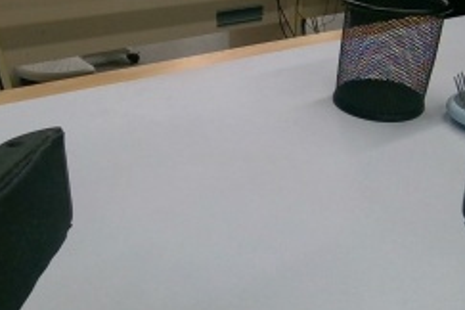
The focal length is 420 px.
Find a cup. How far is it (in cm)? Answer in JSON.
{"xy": [393, 16], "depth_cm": 32.1}
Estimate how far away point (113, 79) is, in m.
0.51
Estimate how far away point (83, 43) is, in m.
1.45
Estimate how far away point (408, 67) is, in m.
0.34
